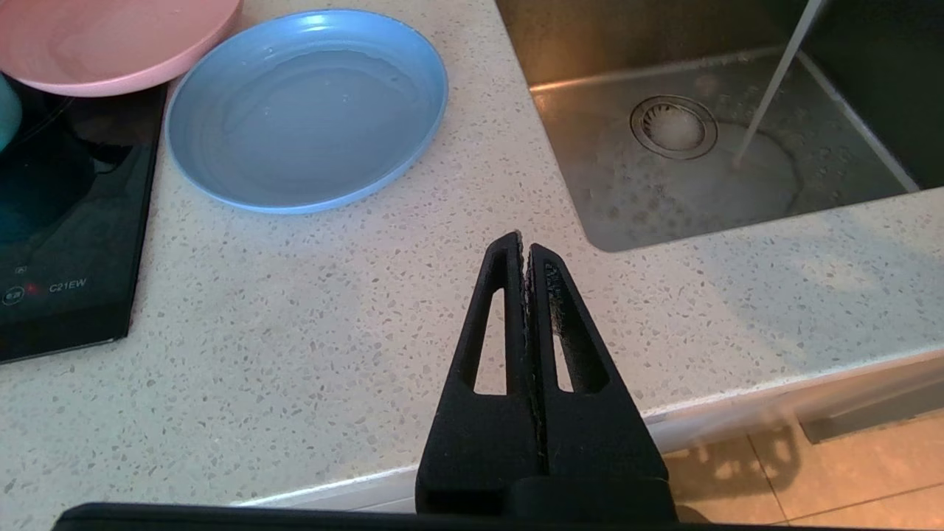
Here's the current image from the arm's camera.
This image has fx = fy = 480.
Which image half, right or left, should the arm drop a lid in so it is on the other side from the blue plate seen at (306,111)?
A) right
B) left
A
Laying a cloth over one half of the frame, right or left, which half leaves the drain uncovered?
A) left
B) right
A
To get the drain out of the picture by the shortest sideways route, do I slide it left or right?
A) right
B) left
A
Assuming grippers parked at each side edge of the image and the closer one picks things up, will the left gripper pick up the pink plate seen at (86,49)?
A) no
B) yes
B
